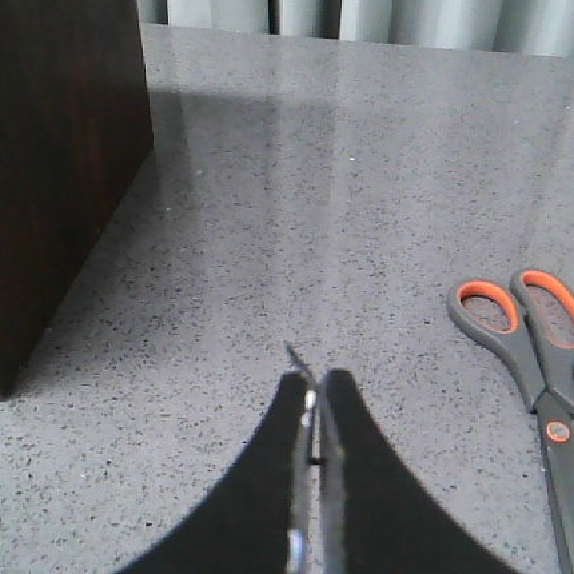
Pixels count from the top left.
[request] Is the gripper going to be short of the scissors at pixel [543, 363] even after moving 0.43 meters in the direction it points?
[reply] No.
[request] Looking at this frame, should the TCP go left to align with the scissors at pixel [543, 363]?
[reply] No.
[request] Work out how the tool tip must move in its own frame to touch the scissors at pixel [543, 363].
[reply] 0.120 meters to the right, 0.112 meters down, 0.201 meters forward.
